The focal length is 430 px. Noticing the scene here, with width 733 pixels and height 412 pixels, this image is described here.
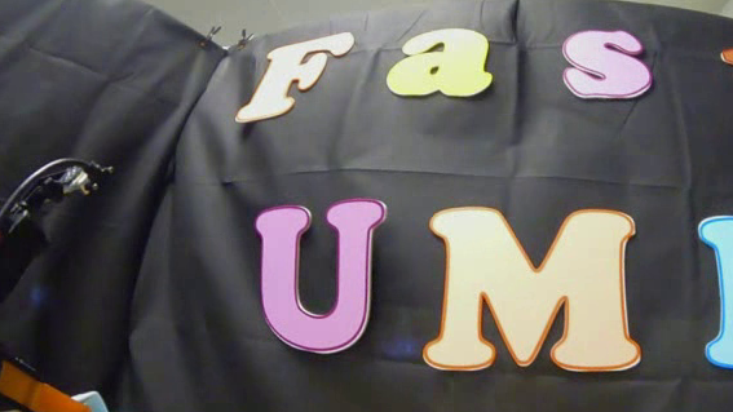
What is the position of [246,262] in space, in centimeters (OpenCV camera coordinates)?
(-26.8, 12.7, 88.3)

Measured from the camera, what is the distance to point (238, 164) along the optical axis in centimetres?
101.2

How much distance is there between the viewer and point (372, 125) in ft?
2.98

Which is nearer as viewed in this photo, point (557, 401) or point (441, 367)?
point (557, 401)

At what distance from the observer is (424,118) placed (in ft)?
2.86

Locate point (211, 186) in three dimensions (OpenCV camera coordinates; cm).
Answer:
(-39.8, -7.4, 101.7)

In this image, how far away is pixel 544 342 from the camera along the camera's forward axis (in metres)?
0.61

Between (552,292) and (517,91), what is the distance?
49.7cm

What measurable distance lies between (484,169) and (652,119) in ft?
1.25

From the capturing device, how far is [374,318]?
731 mm

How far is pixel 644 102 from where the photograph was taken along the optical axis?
71.9cm

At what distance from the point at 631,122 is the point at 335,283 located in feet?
2.30

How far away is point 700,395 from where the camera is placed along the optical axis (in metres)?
0.45

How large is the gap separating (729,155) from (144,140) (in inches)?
54.48

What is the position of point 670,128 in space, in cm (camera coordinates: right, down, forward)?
(58.8, -22.2, 67.3)

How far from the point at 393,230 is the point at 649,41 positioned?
80.0cm

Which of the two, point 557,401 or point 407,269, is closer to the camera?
point 557,401

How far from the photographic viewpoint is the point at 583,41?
2.752 feet

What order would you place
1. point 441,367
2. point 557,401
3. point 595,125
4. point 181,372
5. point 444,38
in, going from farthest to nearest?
point 444,38 → point 181,372 → point 595,125 → point 441,367 → point 557,401

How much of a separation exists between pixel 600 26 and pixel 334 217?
0.82m

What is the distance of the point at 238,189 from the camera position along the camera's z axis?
97.7 centimetres

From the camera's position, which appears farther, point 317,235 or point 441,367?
point 317,235

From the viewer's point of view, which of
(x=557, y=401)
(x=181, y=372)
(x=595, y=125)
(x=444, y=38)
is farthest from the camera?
(x=444, y=38)
